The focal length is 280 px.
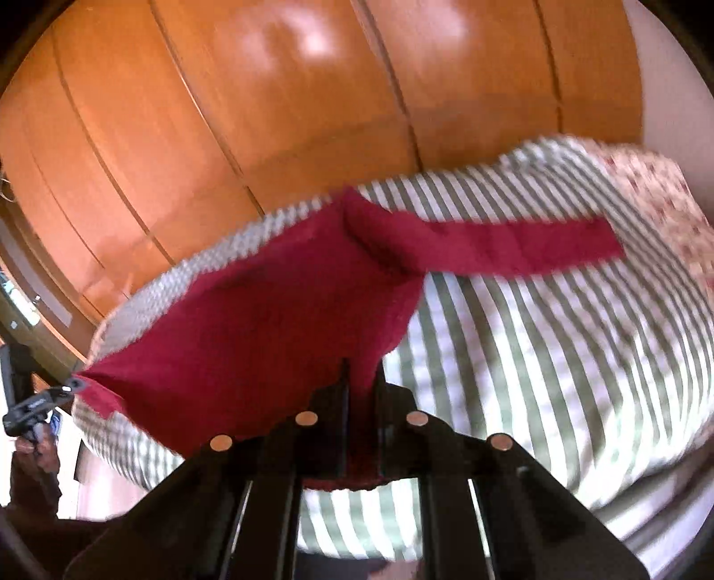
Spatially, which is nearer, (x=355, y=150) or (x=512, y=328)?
(x=512, y=328)

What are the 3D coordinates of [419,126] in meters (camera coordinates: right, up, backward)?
(0.139, 0.378, -0.509)

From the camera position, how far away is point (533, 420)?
0.206m

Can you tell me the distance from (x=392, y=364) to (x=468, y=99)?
22.27 inches

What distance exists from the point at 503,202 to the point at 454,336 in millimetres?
302

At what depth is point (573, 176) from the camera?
0.389 metres

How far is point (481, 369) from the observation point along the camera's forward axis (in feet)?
0.827

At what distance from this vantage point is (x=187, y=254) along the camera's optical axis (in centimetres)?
75.7

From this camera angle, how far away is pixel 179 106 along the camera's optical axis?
42.7 cm

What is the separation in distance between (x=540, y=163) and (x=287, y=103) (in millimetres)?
560

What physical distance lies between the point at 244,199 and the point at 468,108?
586 mm

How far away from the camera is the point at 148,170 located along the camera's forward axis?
1.752ft

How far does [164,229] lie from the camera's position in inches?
26.80

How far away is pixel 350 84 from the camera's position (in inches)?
17.36

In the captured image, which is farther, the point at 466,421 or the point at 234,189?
the point at 234,189

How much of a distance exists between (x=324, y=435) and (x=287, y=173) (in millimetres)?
639

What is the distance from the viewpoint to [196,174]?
1.870ft

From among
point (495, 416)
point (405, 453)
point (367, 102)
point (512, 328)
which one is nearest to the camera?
point (405, 453)

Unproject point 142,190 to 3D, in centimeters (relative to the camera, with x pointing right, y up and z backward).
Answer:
(-62.0, 31.3, -57.3)

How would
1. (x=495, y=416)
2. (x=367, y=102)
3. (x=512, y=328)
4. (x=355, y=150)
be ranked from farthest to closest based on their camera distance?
(x=355, y=150) → (x=367, y=102) → (x=512, y=328) → (x=495, y=416)

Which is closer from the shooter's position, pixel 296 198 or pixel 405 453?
pixel 405 453

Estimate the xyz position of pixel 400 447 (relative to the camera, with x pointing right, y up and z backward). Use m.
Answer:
(0.013, -0.043, -0.071)

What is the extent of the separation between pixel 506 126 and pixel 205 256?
0.860m
